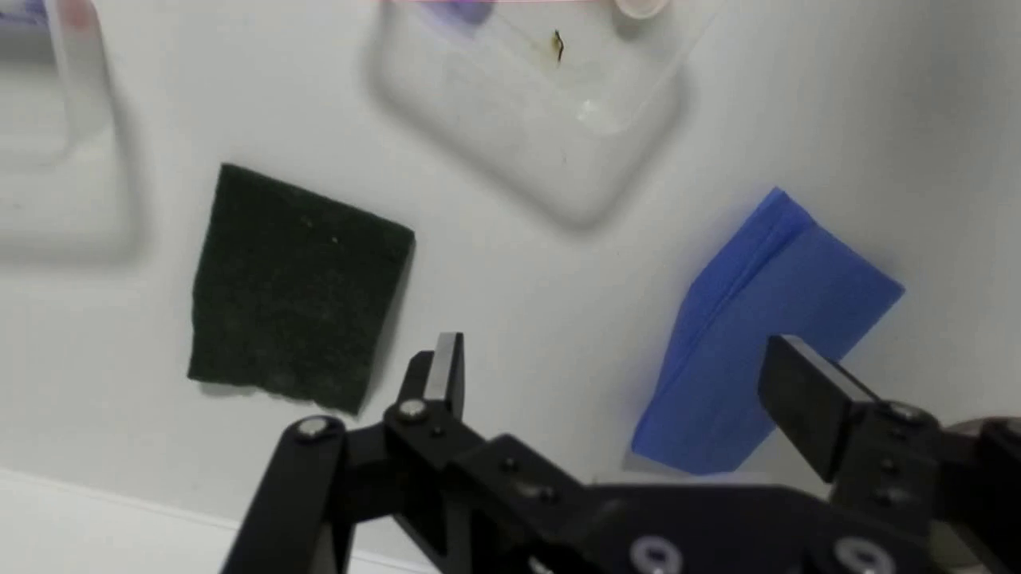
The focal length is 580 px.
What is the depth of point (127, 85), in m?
0.32
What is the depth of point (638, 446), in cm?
40.0
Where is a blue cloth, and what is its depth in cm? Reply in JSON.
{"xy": [785, 284], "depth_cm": 36.4}
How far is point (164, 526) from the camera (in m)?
0.44
